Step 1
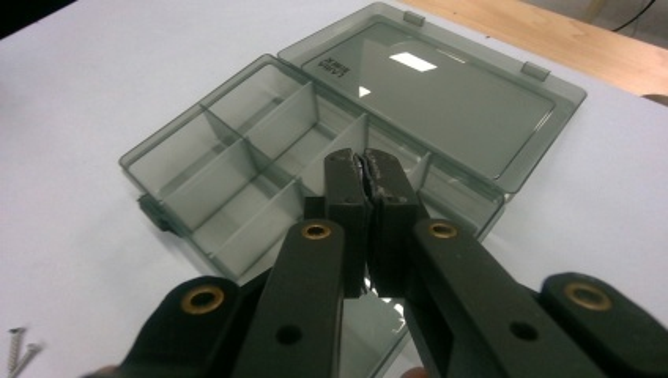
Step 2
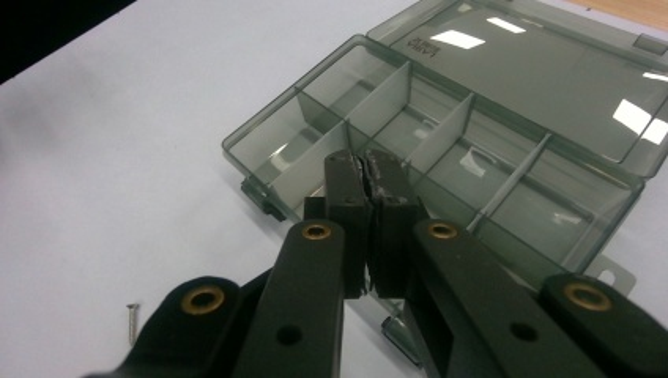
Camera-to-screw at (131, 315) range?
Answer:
8.3 inches.
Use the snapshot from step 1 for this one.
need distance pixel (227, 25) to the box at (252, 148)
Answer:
7.8 inches.
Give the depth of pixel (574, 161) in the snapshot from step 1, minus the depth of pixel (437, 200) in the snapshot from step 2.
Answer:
1.7 inches.
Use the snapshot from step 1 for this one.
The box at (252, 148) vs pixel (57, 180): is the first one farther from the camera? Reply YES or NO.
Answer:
NO.
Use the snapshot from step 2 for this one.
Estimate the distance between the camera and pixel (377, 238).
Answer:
3.3 inches.
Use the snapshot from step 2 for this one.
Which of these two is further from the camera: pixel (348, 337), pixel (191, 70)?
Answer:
Pixel (191, 70).
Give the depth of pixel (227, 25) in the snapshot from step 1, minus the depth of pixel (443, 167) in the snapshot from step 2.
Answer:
4.5 inches.
